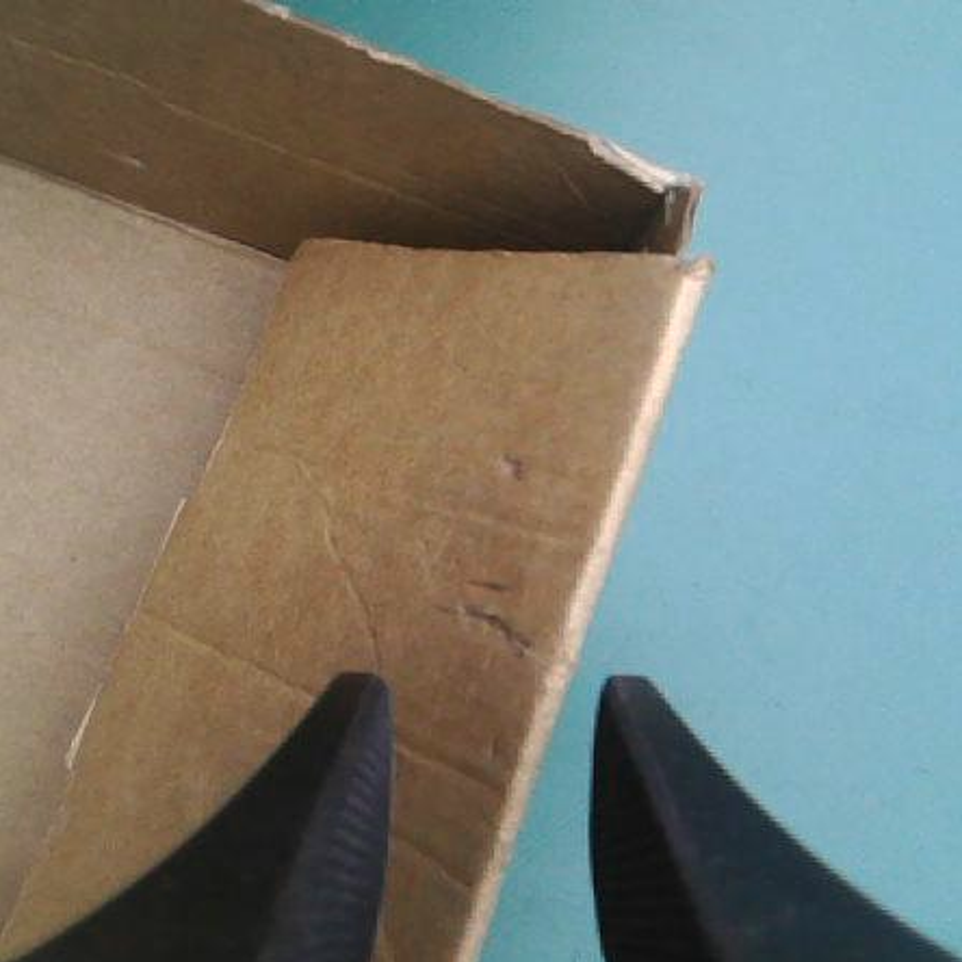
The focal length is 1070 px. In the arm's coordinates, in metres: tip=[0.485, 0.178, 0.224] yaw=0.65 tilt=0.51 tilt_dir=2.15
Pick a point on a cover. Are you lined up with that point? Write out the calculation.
Cover: at (440, 466)
Going straight down, the gripper lands at: (492, 749)
Gap right in the image ≈ -0.006 m
Gap up in the image ≈ 0.036 m
Image right, in the arm's axes = (cos(yaw), sin(yaw)) = (cos(0.65), sin(0.65)) = (0.796, 0.605)
Image up, in the arm's axes = (-sin(yaw), cos(yaw)) = (-0.605, 0.796)
Move = gap right · image right + gap up · image up = -0.006 · (0.796, 0.605) + 0.036 · (-0.605, 0.796) = (-0.027, 0.025) m
Goal = tip + move = (0.485, 0.178) + (-0.027, 0.025) = (0.458, 0.203) m
Distance to move = √((-0.027)² + 0.025²) = 0.037 m
Lined up (within 0.02 m)? 0.037 ≥ 0.02, so no
